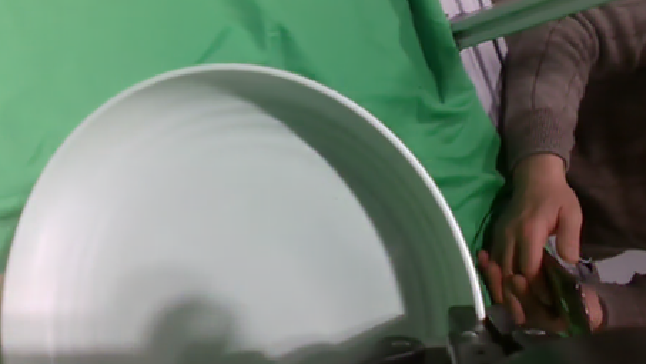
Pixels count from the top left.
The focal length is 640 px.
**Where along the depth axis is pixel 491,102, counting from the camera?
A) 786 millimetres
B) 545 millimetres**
A) 786 millimetres

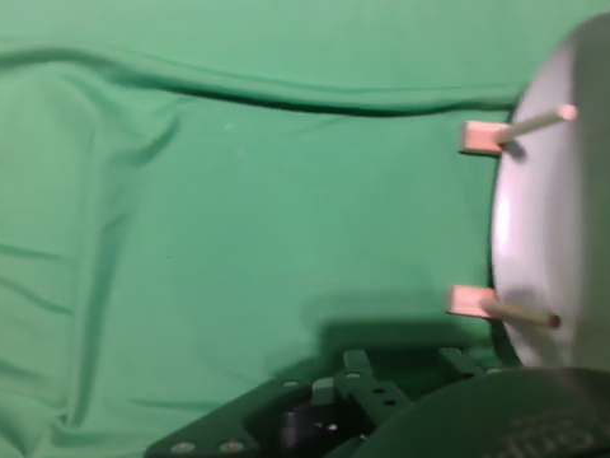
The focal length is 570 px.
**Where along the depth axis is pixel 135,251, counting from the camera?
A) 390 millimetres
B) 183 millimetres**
A) 390 millimetres

